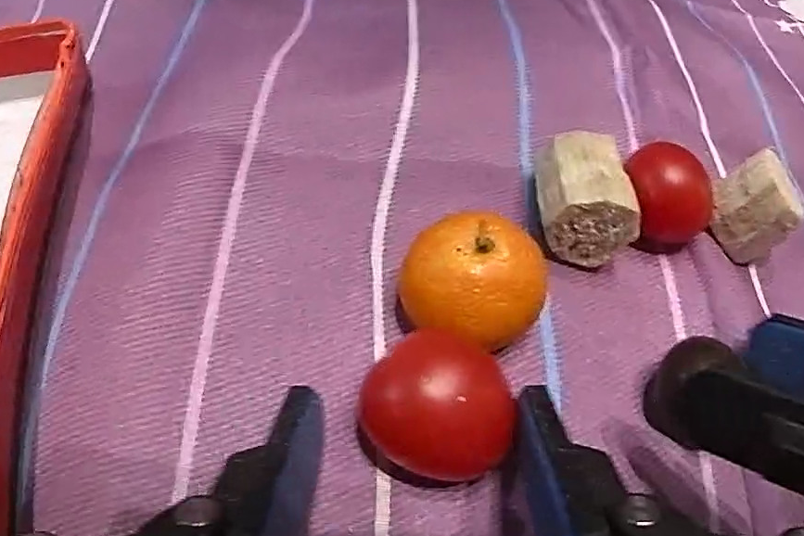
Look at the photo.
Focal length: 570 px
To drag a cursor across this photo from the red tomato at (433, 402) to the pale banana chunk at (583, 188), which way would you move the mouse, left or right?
right
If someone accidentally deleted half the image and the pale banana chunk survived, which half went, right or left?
left
